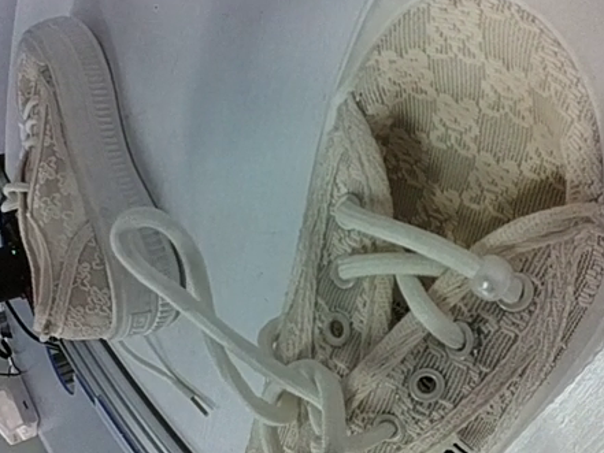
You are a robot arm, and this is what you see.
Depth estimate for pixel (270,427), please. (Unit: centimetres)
About 12.9 cm.
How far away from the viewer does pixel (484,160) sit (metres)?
About 0.110 m.
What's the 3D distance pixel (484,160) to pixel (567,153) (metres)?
About 0.028 m.
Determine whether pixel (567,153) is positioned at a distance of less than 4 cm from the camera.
No.
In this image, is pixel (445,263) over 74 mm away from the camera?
Yes.
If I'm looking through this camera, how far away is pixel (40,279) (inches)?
About 9.4 in.
